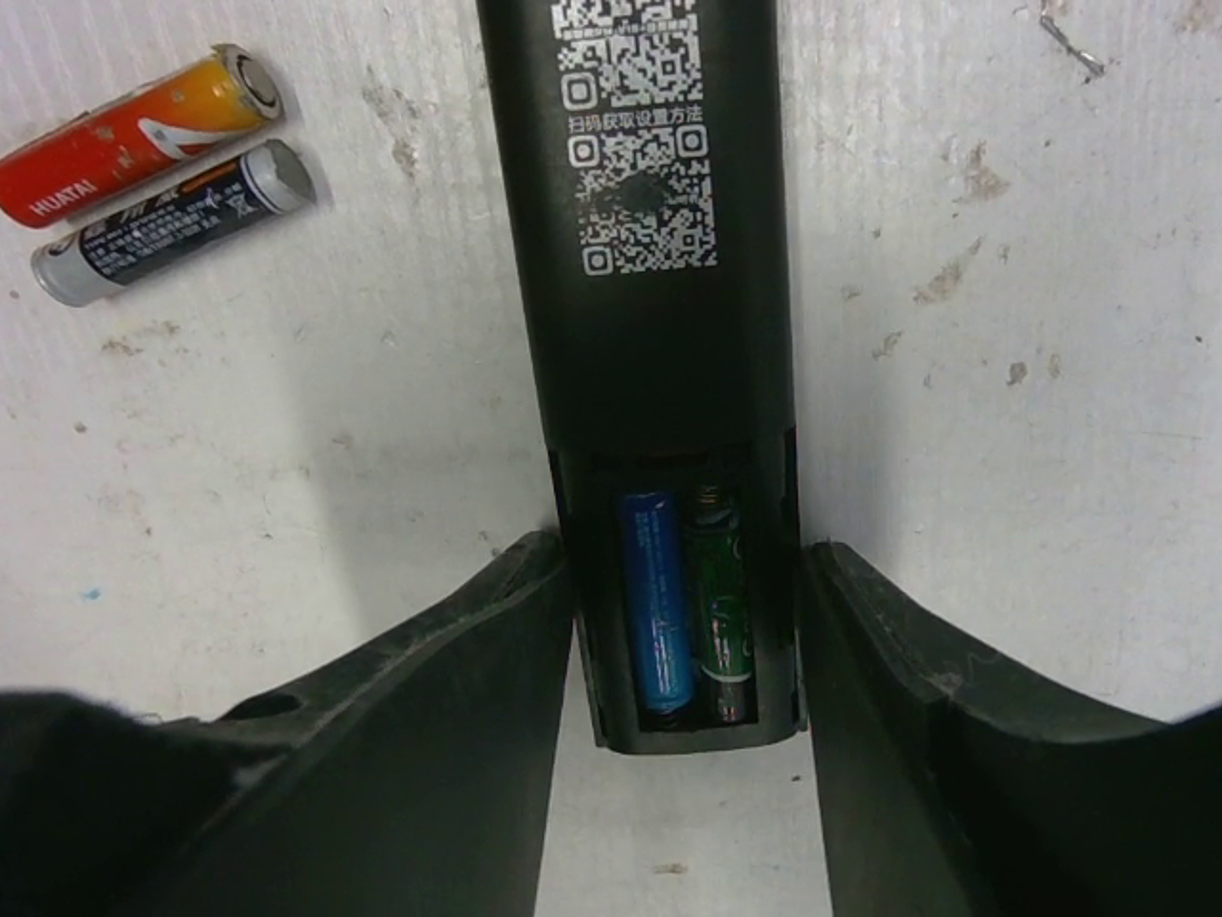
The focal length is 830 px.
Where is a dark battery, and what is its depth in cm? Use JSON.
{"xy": [249, 190], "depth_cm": 11.9}
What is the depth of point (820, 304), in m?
0.134
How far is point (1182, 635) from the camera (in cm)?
15.7
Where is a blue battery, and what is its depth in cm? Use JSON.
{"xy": [648, 511], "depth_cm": 13.2}
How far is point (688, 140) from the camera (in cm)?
11.2
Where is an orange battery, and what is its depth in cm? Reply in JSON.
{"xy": [203, 106], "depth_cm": 11.5}
